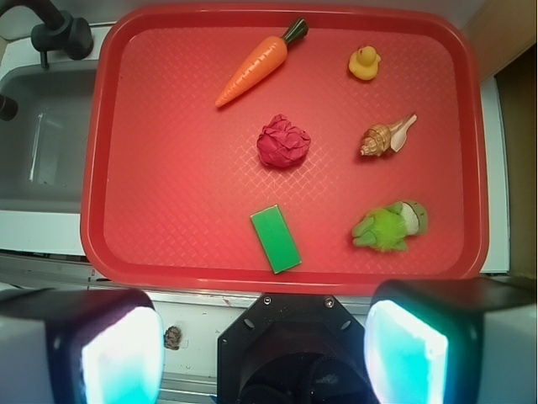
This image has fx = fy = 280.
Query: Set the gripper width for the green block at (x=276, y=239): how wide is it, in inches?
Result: 1.2 inches
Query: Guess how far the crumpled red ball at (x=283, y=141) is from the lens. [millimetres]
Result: 283 millimetres
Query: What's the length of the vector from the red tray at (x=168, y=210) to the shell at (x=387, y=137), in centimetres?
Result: 24.6 centimetres
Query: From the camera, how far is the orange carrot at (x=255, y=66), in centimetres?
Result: 30.1 centimetres
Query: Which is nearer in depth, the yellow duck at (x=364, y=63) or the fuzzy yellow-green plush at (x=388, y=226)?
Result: The fuzzy yellow-green plush
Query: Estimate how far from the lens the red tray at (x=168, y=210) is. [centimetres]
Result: 30.6 centimetres
